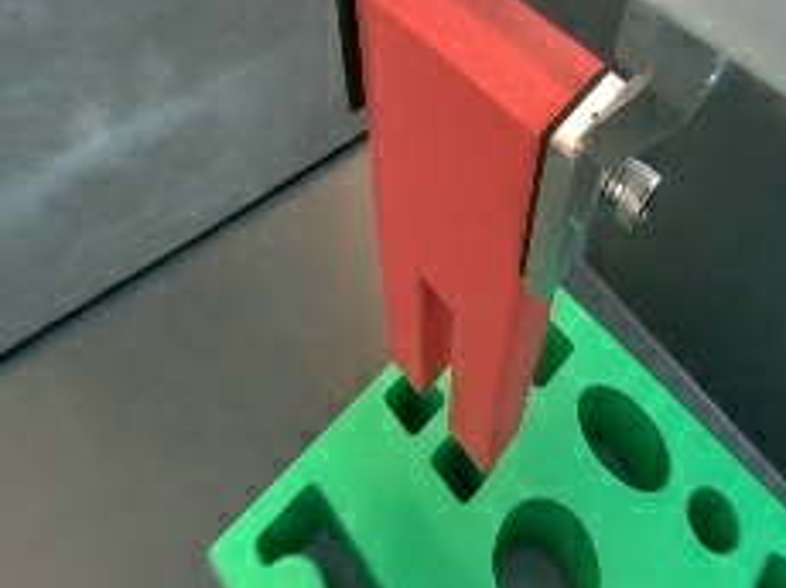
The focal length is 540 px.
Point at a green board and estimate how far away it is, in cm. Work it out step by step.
Position in the image: (678, 572)
Opposite edges: (258, 499), (777, 499)
Apparent size = 777 − 258 = 519 px
Actual size ≈ 27.3 cm
Depth = focal length × actual size ÷ apparent size = 540 × 27.3 ÷ 519 = 28.4 cm
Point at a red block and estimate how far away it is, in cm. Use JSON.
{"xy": [466, 87], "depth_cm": 12.1}
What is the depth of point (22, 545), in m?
0.31
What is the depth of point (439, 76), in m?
0.13
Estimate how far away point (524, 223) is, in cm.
12.8
